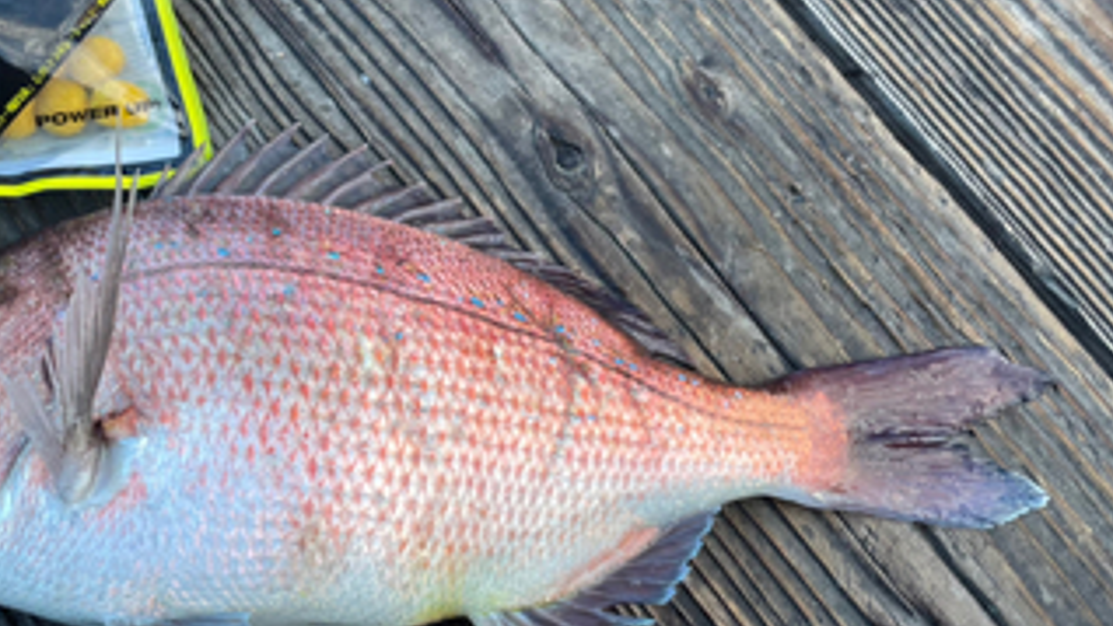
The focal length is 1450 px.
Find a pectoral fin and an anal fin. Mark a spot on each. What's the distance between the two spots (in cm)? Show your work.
Pectoral fin: pixel (78, 379), depth ≈ 42.1 cm
Anal fin: pixel (600, 603), depth ≈ 49.0 cm
Gap across the image ≈ 18.2 cm
Depth gap = 49.0 - 42.1 = 6.9 cm
Total distance = sqrt(gap across the image^2 + depth gap^2) = sqrt(18.2^2 + 6.9^2) = 19.5 cm
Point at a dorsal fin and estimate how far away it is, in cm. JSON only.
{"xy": [404, 208], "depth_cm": 50.5}
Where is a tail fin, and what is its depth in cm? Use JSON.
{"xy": [918, 438], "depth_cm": 50.3}
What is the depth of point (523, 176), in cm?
55.3
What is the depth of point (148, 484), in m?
0.445
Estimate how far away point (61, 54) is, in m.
0.520
